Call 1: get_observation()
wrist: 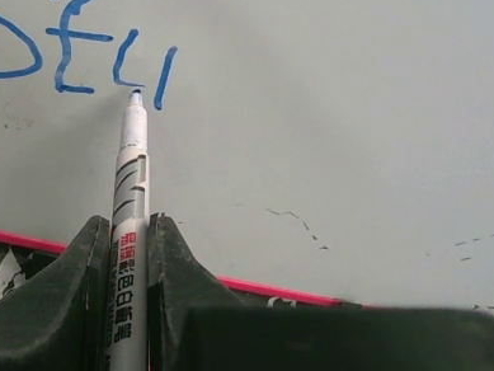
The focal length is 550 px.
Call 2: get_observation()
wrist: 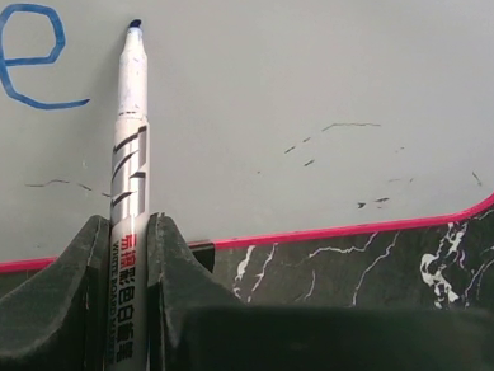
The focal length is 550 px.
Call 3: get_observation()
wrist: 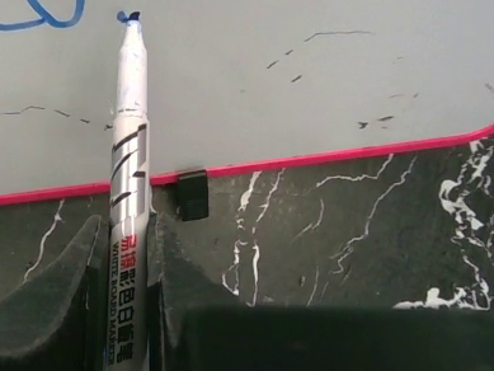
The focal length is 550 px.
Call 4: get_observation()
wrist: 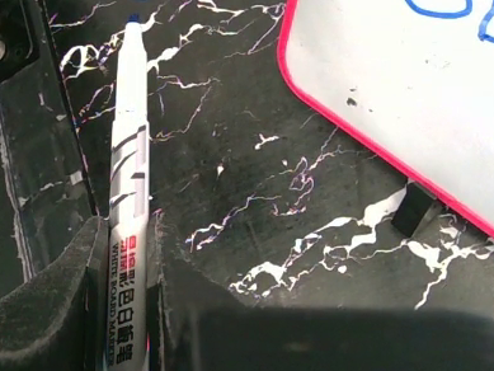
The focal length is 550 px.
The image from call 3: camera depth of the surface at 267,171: 28.7 centimeters
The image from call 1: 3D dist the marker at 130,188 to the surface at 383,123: 12.5 centimeters
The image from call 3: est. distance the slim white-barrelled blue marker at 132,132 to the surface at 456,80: 14.2 centimeters
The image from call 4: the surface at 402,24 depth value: 25.4 centimeters
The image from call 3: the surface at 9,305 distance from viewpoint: 8.3 centimeters
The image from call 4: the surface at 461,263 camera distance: 30.9 centimeters
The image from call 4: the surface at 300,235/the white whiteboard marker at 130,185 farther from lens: the surface at 300,235
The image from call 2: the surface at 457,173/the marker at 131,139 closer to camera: the marker at 131,139
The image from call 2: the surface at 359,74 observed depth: 19.0 centimeters
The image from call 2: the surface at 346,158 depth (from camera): 22.3 centimeters
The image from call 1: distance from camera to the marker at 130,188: 14.8 centimeters
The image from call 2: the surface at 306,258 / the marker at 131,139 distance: 18.1 centimeters
